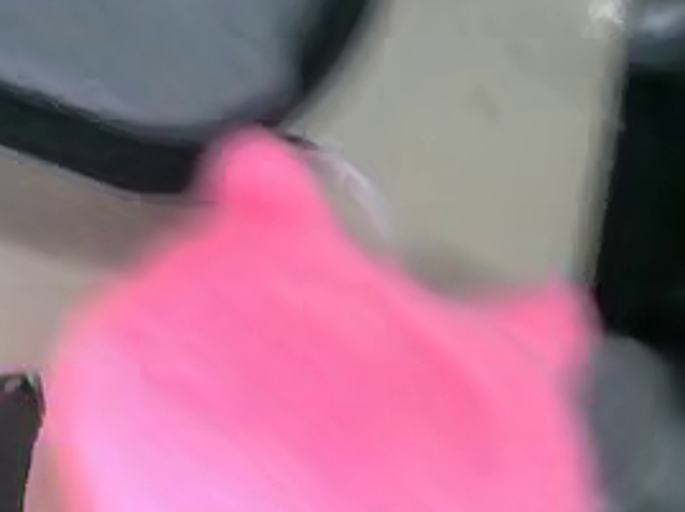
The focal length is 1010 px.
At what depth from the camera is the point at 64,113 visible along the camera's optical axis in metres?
0.170

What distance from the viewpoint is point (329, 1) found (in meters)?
0.214

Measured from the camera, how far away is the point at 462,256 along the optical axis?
0.214 meters

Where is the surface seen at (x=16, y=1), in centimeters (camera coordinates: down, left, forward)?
(-4.2, 5.4, 16.5)

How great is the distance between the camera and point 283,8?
0.203 m

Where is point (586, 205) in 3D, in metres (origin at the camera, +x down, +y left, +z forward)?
(-0.012, -0.056, 0.235)

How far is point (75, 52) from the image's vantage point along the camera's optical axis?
0.560ft

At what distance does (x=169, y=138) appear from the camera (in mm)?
176

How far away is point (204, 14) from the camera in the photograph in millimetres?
188

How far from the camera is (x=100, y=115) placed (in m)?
0.171

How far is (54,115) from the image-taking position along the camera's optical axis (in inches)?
6.72

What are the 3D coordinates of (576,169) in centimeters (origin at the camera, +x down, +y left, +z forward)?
(-2.0, -5.4, 23.6)
